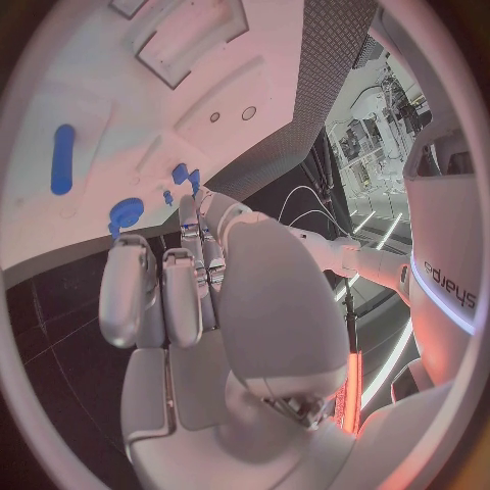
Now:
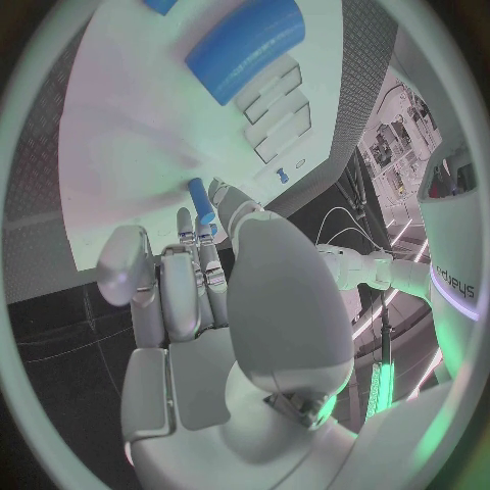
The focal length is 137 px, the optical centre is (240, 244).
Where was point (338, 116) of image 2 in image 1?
[305, 57]
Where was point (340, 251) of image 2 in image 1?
[303, 235]
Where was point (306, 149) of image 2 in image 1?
[258, 94]
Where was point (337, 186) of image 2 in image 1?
[302, 167]
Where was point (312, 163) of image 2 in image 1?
[270, 124]
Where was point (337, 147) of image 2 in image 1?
[303, 110]
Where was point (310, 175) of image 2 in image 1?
[269, 142]
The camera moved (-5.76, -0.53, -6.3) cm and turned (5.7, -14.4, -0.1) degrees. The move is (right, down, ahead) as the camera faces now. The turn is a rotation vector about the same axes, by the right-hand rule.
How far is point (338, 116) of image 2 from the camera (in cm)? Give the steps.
In image 1: (305, 57)
Lens distortion: too large to triangulate
Depth ≈ 15.2 cm
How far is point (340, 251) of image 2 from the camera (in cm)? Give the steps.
In image 1: (303, 235)
Lens distortion: too large to triangulate
Depth ≈ 35.8 cm
